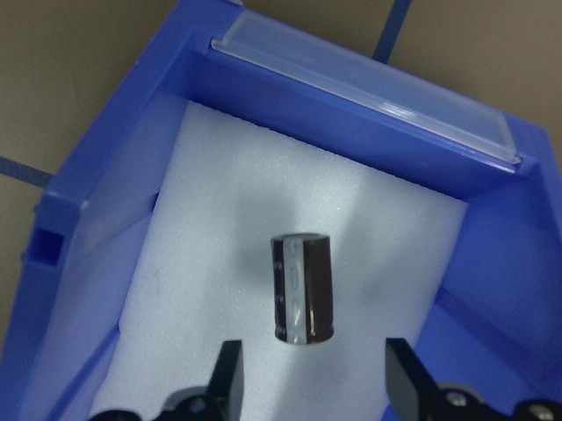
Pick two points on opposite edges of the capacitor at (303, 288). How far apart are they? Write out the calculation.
Real size ≈ 2.9 cm
Opposite edges: (274, 290), (331, 287)
Apparent size = √((331 - 274)² + (290 - 287)²) = 57 px
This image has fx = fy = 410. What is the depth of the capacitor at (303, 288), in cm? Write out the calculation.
Depth = focal length × real size / apparent size = 410 × 2.9 / 57 = 20.9 cm
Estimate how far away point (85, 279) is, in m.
0.16
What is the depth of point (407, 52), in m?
0.25
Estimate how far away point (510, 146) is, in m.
0.20
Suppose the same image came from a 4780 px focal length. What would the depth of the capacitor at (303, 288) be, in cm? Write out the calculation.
Depth = focal length × real size / apparent size = 4780 × 2.9 / 57 = 243.2 cm
